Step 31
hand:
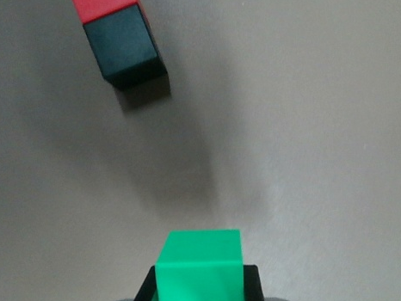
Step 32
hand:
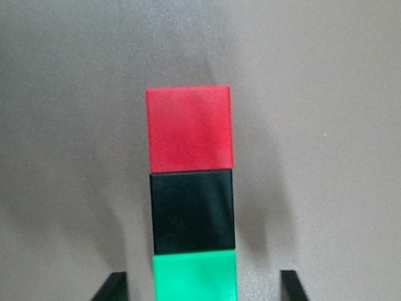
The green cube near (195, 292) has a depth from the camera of 5 inches.
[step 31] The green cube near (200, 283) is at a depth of 5 inches.
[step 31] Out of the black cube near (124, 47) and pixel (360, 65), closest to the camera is the black cube near (124, 47).
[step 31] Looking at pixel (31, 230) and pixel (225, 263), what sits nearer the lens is pixel (225, 263).
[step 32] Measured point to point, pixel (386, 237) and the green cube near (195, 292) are 5 inches apart.
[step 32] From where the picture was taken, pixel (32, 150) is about 7 inches away.
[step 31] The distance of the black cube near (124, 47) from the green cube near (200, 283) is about 5 inches.
